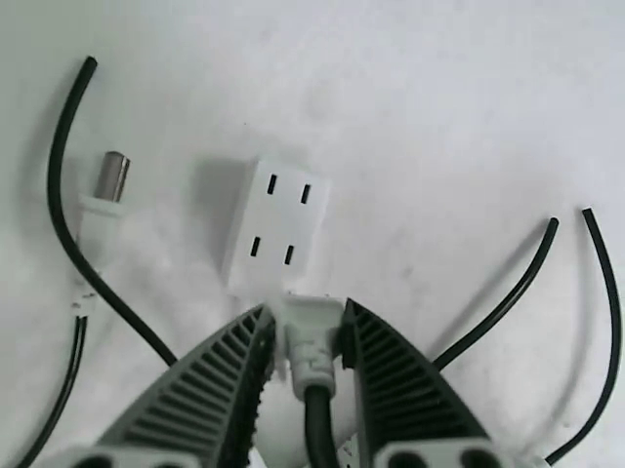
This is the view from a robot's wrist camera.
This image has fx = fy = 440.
### The loose white plug near (98, 219) — depth? Measure in centimetres. Round it.
Approximately 15 cm

### How far does the loose white plug near (98, 219) sit from the spot at (462, 340)? Measure in centimetres. Round it.
Approximately 15 cm

### Estimate the camera's range to the spot at (103, 93). Measure in centimetres. Round it.
Approximately 15 cm

### distance camera the spot at (188, 294)
Measure in centimetres. Round it.
Approximately 16 cm

### So is the spot at (585, 185) further from the camera than 40 cm, would you say?
No

### what is distance of the spot at (462, 340) to the camera
Measure in centimetres. Round it.
Approximately 18 cm

